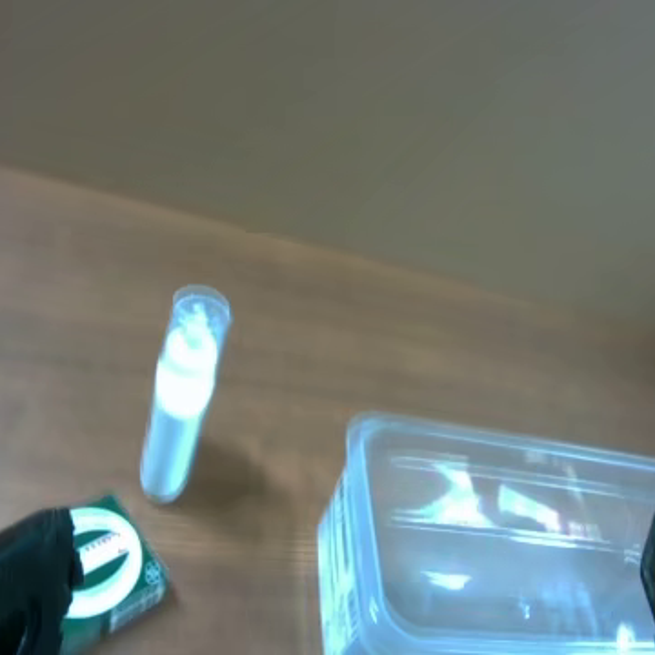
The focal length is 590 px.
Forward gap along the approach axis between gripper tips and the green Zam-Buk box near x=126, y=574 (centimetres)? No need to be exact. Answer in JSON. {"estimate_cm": 15}
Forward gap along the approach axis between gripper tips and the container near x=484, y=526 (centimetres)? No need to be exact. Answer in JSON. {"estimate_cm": 26}
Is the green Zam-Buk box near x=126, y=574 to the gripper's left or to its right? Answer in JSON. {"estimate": "left"}
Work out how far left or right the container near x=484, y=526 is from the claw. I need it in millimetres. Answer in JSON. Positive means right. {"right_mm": 89}
